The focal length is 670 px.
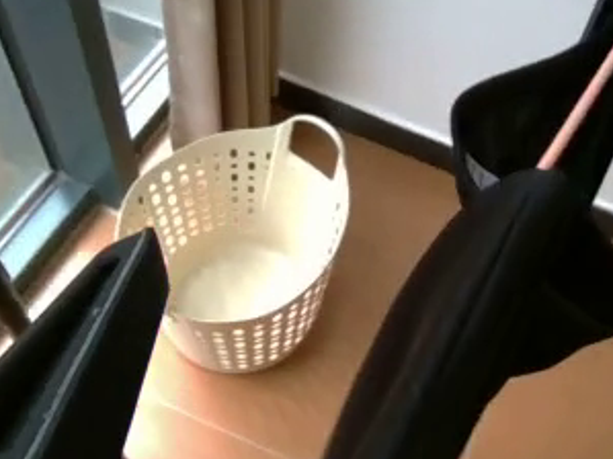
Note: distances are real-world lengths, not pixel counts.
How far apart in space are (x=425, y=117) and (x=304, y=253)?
51.6 cm

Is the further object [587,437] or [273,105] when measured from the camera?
[273,105]

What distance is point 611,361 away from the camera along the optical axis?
4.595ft

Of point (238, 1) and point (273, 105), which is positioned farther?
point (273, 105)

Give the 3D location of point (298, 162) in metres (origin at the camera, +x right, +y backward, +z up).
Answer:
(-0.014, -1.367, 0.133)

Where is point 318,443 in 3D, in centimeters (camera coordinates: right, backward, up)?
(2.5, -130.3, -42.7)

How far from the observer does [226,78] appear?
1453 millimetres

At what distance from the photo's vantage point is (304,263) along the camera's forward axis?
59.22 inches

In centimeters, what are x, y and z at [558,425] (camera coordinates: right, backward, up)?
(52.2, -131.4, -40.6)

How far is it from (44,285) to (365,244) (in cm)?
72.7

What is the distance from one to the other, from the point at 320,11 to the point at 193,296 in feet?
2.404

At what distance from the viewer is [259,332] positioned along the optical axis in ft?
3.910

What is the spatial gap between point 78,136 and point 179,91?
22.7 centimetres

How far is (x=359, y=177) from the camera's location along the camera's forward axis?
1.736 meters

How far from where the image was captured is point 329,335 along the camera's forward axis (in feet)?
4.798

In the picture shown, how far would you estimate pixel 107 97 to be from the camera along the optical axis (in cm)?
135.4

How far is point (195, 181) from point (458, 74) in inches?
26.27

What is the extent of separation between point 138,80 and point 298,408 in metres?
0.941

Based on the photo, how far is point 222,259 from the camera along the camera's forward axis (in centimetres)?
153.4

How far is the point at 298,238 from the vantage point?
1.498m
